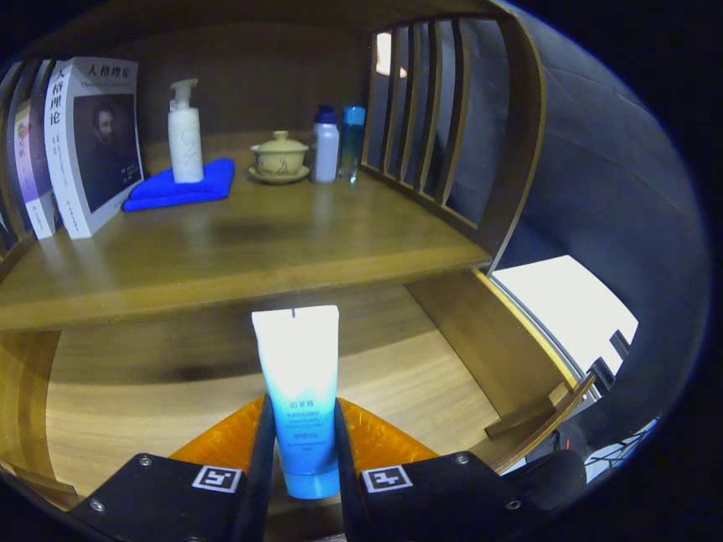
Of pixel (299, 359) and pixel (97, 343), the shallower in depth is pixel (299, 359).
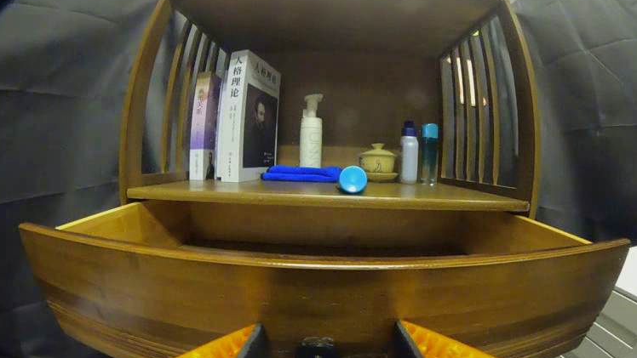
Of pixel (440, 151) and pixel (131, 183), the shallower in depth is pixel (131, 183).
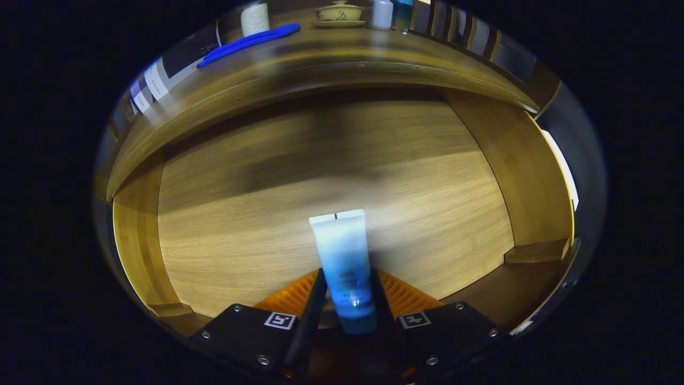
Of pixel (454, 168) and pixel (354, 271), the shallower in depth is pixel (354, 271).
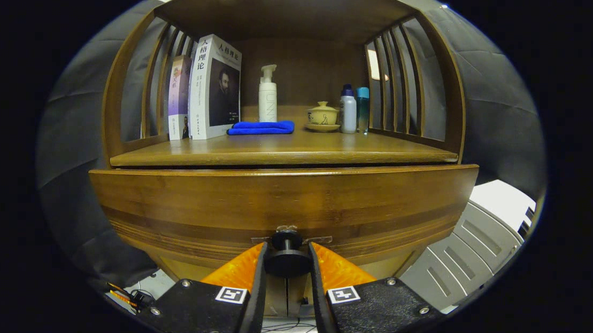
Of pixel (365, 233) and pixel (224, 49), the shallower in depth is pixel (365, 233).
